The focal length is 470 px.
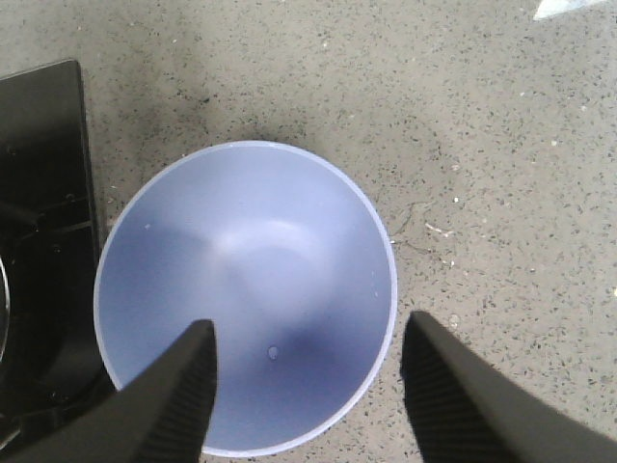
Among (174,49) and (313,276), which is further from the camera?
(174,49)

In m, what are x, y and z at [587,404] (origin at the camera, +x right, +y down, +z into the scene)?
(0.152, 0.101, 0.263)

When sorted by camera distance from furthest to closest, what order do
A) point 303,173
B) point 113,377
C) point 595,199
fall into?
point 595,199, point 303,173, point 113,377

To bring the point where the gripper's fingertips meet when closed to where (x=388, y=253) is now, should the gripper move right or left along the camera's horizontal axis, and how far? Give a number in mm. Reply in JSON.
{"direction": "right", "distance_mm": 36}

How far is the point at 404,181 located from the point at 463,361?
0.744 feet

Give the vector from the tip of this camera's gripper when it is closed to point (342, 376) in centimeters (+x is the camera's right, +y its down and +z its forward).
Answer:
(1.5, 4.7, 12.3)

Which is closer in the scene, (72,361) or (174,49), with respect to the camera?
(72,361)

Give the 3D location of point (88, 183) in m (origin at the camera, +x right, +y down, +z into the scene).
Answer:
(-0.158, -0.026, 0.335)

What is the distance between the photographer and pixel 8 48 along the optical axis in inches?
15.02

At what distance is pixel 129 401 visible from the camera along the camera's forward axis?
78 mm

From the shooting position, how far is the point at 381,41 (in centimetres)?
33.9

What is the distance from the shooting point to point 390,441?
0.895ft

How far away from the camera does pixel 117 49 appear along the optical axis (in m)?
0.367

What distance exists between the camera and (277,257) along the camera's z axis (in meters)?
0.303

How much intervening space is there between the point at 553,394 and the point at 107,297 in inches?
9.81

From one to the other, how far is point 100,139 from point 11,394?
180 mm

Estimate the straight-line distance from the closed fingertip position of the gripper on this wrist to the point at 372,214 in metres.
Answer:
0.131

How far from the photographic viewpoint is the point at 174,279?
0.295 metres

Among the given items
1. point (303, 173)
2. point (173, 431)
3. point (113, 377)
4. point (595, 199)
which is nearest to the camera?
point (173, 431)

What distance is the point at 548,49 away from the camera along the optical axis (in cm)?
32.0

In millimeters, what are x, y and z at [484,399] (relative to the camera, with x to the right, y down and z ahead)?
(27, 28, 76)

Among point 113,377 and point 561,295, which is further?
point 561,295

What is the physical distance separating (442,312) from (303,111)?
0.163 metres

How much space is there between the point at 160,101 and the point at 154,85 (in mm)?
15

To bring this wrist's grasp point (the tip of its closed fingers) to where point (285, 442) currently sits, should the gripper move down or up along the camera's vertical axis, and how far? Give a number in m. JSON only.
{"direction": "down", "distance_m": 0.068}

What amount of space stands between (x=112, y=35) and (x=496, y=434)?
1.296 ft

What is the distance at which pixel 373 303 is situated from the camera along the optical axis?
245 mm
